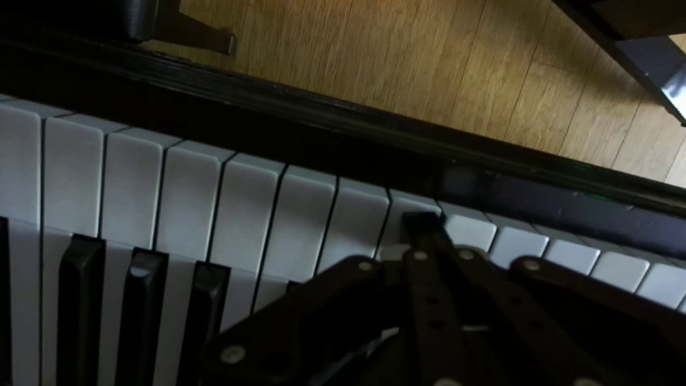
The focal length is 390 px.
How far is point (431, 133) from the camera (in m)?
0.20
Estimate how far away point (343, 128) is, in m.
0.18
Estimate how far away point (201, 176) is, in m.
0.16
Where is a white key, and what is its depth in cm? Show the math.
Position in the image: (360, 207)
Opposite edges: (329, 224), (379, 236)
Apparent span = sqrt((379 - 329)^2 + (236 - 224)^2) = 51 px
Actual span: about 2.2 cm
Depth = focal length * actual span / apparent span = 390 * 2.2 / 51 = 16.8 cm
